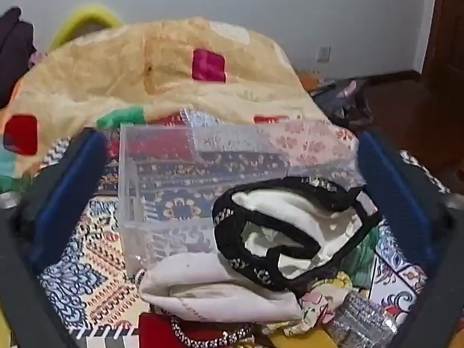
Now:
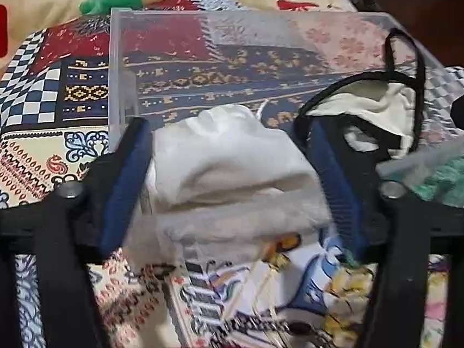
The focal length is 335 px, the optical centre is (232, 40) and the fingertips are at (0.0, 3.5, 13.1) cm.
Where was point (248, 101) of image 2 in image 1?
[213, 186]
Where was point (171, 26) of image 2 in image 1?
[165, 137]
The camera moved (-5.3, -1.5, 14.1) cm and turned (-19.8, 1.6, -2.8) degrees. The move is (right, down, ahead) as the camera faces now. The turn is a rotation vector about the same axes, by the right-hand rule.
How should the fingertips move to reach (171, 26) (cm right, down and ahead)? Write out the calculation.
Match in image 1: (165, 137)
Lens distortion: too large to triangulate
Depth ≈ 25.5 cm
Right of the camera = (x - centre x) · depth / focal length = (171 - 232) · 25.5 / 335 = -4.6 cm
Down from the camera = (y - centre y) · depth / focal length = (26 - 40) · 25.5 / 335 = -1.1 cm
From the fingertips = (right, down, depth) - fingertips = (-4.6, -1.1, 25.5) - (0.0, 3.5, 13.1) = (-4.6, -4.6, 12.4) cm
Between the fingers? no
